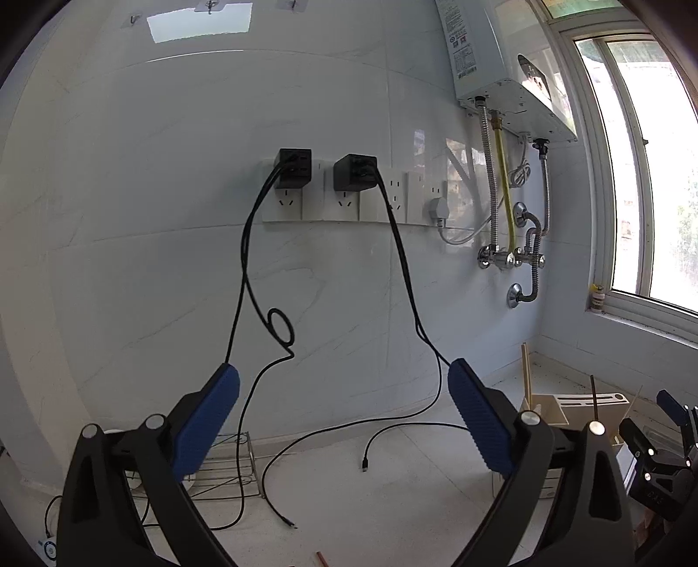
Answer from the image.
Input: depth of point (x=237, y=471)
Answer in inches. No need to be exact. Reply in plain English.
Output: The depth at point (x=237, y=471) is 14 inches.
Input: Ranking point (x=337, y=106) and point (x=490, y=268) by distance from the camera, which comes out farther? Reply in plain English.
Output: Of the two, point (x=337, y=106) and point (x=490, y=268), the farther is point (x=490, y=268).
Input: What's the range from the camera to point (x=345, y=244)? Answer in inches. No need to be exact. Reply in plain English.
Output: The camera sees point (x=345, y=244) at a depth of 16 inches.
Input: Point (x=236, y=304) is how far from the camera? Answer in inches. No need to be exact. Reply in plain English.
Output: Seen from the camera, point (x=236, y=304) lies at a depth of 14 inches.
